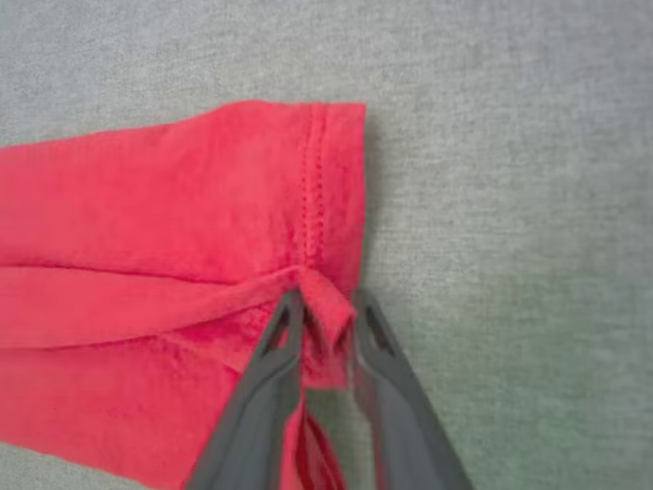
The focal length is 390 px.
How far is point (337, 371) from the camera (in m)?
0.111
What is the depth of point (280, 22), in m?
0.143
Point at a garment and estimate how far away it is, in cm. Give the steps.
Pixel: (54, 275)
Edges: (90, 135), (90, 465)
Apparent size = 465 − 135 = 330 px
True size ≈ 13.5 cm
Distance = focal length × true size / apparent size = 390 × 13.5 / 330 = 16.0 cm
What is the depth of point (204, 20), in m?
0.157
